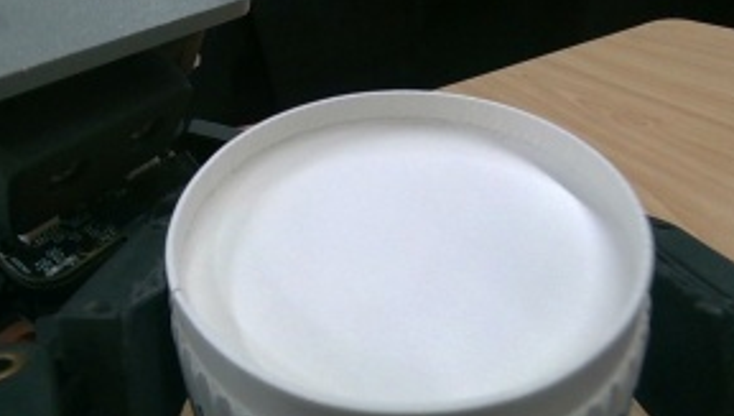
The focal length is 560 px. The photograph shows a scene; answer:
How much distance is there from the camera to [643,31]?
0.554 metres

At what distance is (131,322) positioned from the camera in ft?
0.217

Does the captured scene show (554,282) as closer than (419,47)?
Yes

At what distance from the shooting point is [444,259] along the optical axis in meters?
0.067

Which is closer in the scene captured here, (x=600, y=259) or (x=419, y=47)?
(x=600, y=259)

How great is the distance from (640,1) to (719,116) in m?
1.163

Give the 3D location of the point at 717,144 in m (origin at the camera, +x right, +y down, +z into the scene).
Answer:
(0.226, -0.041, 0.362)

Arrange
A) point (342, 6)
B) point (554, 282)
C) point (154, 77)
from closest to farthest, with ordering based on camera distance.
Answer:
point (554, 282), point (154, 77), point (342, 6)

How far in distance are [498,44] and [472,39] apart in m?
0.079

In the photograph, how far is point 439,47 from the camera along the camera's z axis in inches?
50.73

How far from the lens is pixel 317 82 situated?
1220mm

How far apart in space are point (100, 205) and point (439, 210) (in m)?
0.092

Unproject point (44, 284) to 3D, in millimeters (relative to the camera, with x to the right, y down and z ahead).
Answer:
(-69, 16, 115)

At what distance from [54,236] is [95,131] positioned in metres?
0.028

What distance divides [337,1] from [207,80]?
317mm

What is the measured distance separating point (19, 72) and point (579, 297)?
0.299 feet

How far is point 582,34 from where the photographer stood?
140.6 centimetres

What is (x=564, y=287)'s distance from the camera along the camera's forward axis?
6.4cm

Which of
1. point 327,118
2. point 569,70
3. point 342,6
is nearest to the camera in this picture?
point 327,118

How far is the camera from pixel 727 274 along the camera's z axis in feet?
0.243

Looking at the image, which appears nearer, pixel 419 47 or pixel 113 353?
pixel 113 353

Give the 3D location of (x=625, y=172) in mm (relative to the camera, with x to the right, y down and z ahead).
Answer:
(162, -22, 351)

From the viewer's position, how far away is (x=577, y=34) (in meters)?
1.405
